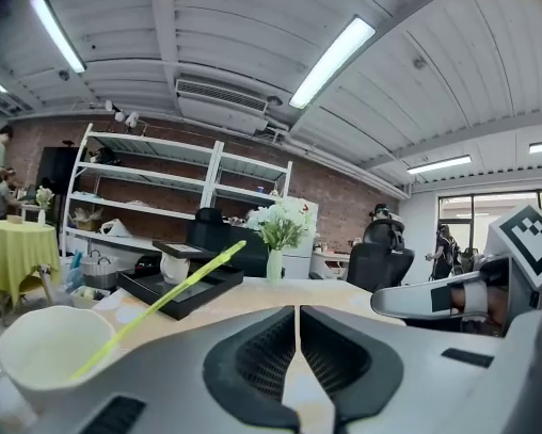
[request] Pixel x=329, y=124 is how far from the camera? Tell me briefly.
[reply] The z-distance from the camera to pixel x=329, y=124 is 2.35 meters.
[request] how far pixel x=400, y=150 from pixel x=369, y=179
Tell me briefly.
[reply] The distance of pixel x=400, y=150 from pixel x=369, y=179 is about 0.95 meters.
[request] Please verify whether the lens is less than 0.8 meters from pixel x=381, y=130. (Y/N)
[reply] N
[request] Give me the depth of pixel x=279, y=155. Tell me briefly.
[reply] Pixel x=279, y=155 has a depth from the camera of 2.84 meters.
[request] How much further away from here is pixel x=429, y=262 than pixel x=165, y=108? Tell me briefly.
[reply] From the camera, pixel x=429, y=262 is more distant than pixel x=165, y=108 by 0.58 meters.
